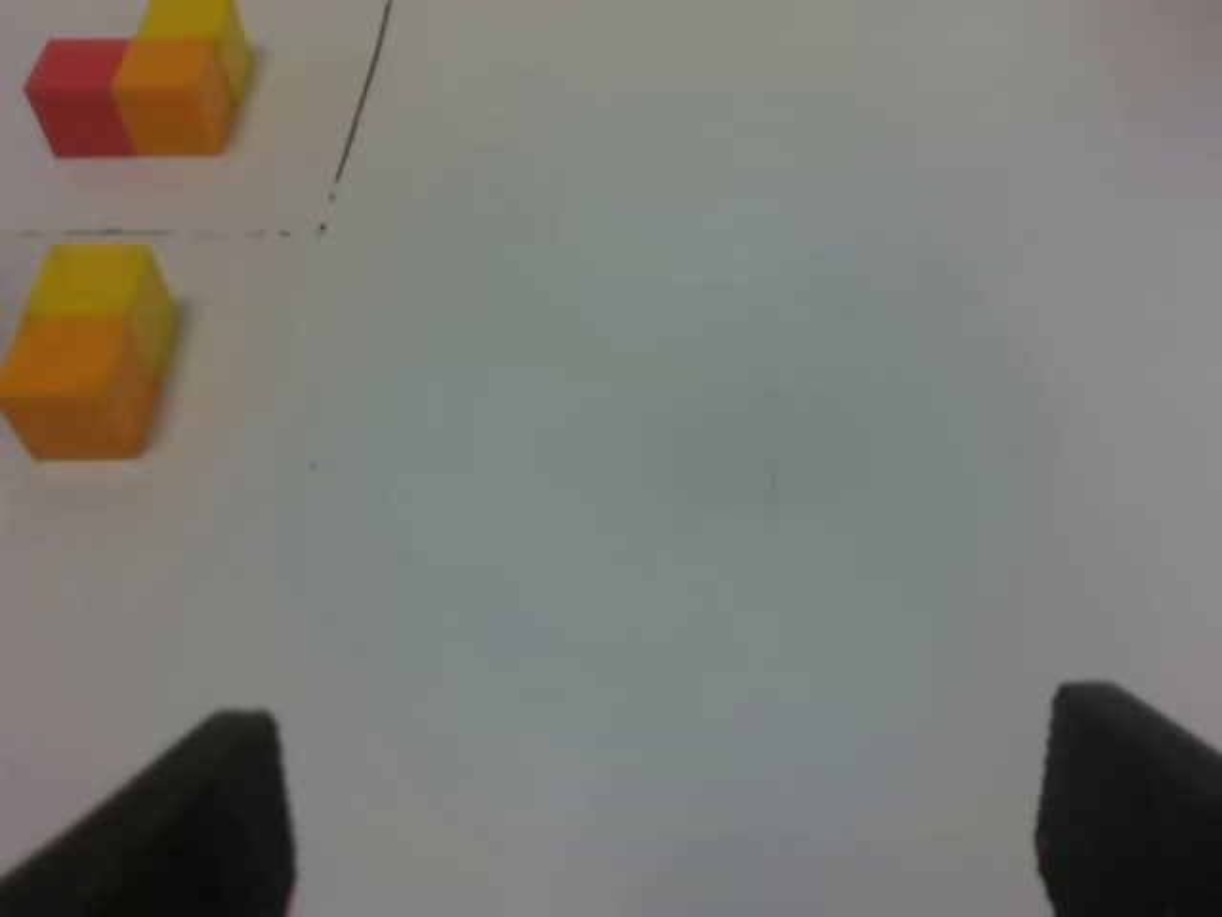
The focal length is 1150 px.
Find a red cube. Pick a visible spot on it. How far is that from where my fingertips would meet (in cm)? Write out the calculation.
Where the fingertips would meet: at (651, 761), depth ≈ 12.0 cm
Red cube: at (69, 94), depth ≈ 52.7 cm
Ahead = object depth - fingertip depth = 52.7 - 12.0 = 40.7 cm
Right of the fingertips ≈ -24.8 cm
Down from the fingertips ≈ -19.9 cm
Distance = sqrt(ahead^2 + right^2 + down^2) = sqrt(40.7^2 + (-24.8)^2 + (-19.9)^2) = 51.6 cm
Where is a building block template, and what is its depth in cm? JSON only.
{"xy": [163, 90], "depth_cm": 52.6}
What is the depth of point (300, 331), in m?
0.50
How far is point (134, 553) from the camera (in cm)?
43.1
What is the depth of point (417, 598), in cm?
41.3
